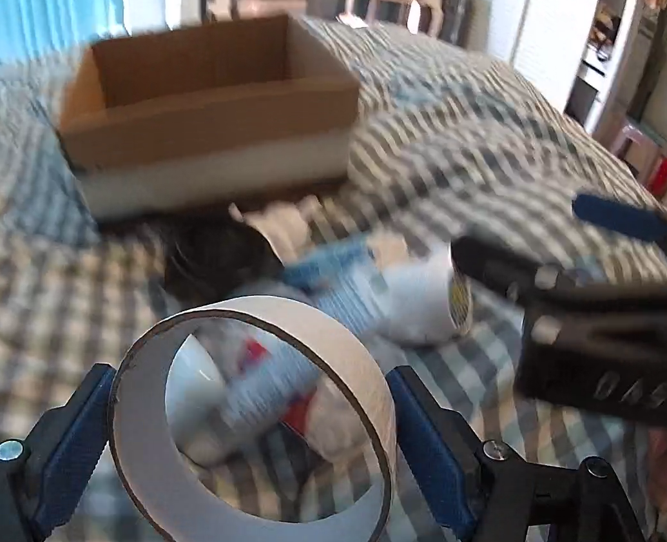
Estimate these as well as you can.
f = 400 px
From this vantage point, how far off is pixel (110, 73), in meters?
0.324 meters

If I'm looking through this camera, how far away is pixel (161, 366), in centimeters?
9.8 centimeters

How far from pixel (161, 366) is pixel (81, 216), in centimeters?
24.0 centimeters

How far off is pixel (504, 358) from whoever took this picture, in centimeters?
17.1 centimeters

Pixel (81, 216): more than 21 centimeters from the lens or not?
yes

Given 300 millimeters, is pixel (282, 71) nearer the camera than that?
no

